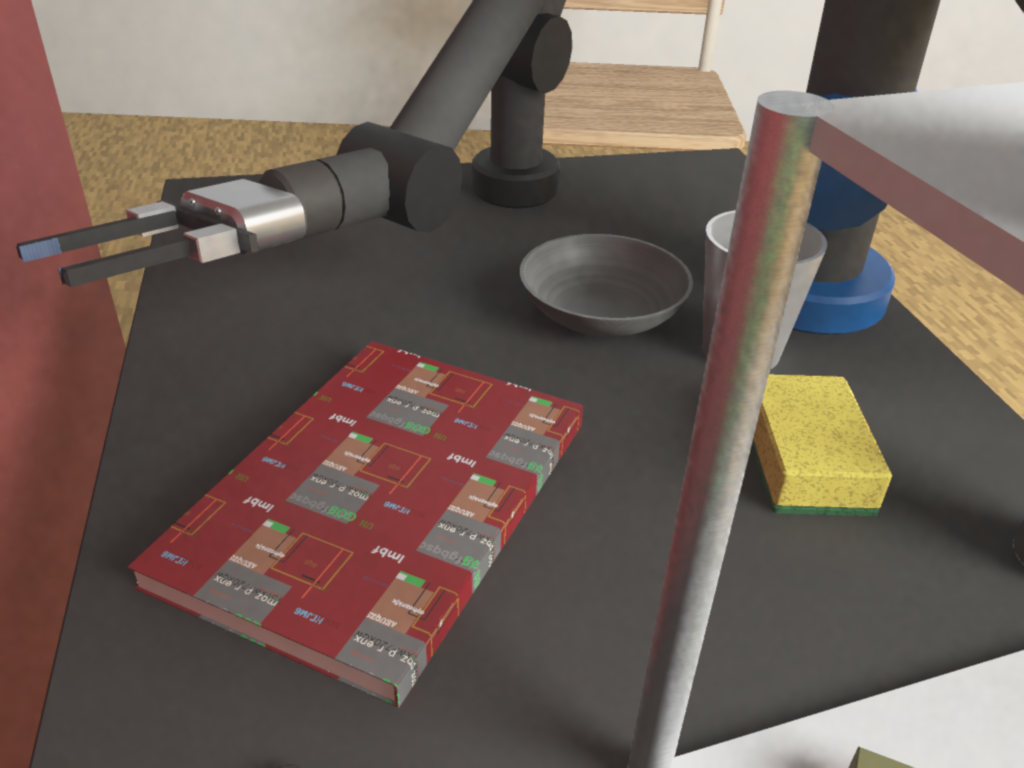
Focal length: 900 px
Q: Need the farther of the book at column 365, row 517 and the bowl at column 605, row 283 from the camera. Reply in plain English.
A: That's the bowl.
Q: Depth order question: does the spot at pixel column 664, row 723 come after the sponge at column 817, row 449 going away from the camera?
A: No.
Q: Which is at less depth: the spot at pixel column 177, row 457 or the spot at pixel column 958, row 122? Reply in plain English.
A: Looks like the spot at pixel column 958, row 122.
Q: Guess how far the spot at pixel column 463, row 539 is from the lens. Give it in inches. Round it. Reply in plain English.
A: About 20 inches from the camera.
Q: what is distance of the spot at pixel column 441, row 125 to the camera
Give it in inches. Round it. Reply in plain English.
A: Estimated at 28 inches.
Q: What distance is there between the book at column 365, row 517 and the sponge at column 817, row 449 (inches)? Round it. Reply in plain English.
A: About 11 inches apart.
